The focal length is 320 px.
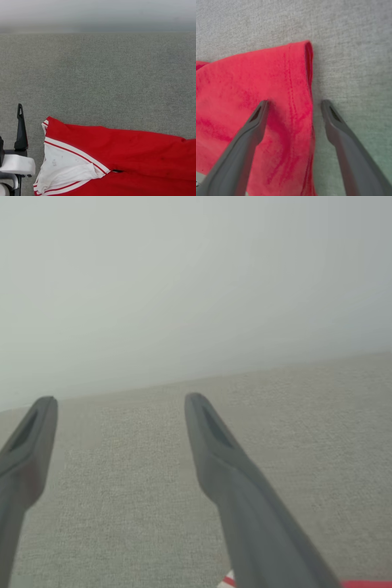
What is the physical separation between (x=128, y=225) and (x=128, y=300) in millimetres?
128

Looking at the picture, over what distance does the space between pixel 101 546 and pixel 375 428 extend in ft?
0.878

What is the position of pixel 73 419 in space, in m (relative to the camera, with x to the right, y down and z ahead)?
(-0.161, 0.037, 0.409)

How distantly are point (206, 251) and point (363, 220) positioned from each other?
0.251 metres

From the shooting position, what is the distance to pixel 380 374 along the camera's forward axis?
1.379 feet

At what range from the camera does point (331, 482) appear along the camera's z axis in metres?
0.280

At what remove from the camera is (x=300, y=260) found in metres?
0.573

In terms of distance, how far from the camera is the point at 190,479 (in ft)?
0.969

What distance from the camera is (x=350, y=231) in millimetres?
557

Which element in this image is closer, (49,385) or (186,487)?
(186,487)

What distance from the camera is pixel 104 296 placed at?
572mm

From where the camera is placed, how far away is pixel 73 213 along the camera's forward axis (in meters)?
0.495

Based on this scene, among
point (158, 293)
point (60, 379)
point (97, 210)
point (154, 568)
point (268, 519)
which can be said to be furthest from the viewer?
point (60, 379)

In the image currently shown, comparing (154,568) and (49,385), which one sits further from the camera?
(49,385)

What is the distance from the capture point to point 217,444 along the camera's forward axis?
0.085m

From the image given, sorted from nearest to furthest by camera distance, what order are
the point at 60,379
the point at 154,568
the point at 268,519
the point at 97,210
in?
the point at 268,519 → the point at 154,568 → the point at 97,210 → the point at 60,379

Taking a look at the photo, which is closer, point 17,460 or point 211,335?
point 17,460

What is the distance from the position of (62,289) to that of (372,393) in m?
0.504

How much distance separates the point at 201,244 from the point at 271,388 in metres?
0.285

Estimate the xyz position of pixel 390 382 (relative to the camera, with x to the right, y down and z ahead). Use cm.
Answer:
(21.6, -1.1, 40.1)

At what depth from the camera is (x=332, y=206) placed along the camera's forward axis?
53.4 centimetres

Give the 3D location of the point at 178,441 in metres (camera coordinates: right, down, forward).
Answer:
(-0.018, 0.051, 0.343)

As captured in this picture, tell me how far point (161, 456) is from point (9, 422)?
0.264 m
